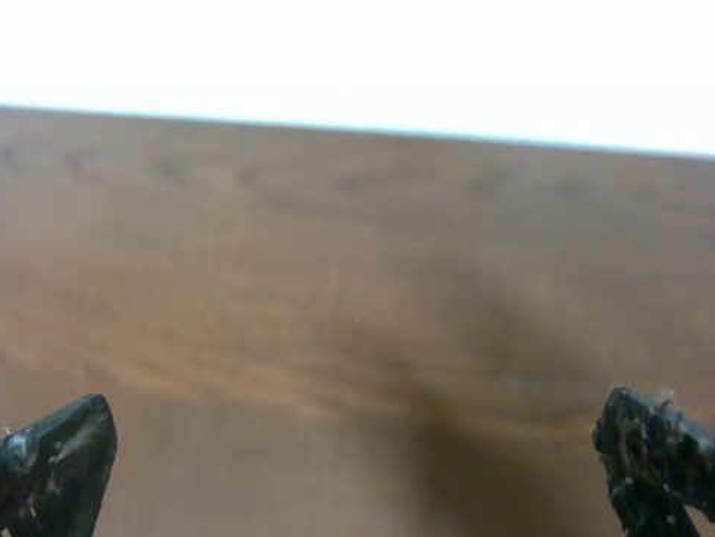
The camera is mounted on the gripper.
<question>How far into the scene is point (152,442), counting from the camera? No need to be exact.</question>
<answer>32cm</answer>
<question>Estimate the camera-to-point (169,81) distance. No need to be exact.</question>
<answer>55cm</answer>
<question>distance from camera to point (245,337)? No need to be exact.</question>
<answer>38cm</answer>
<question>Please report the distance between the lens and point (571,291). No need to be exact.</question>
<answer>41cm</answer>
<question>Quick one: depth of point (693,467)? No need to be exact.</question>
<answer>7cm</answer>
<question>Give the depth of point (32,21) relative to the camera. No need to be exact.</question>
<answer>52cm</answer>
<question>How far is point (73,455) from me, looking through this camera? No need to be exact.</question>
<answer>8cm</answer>
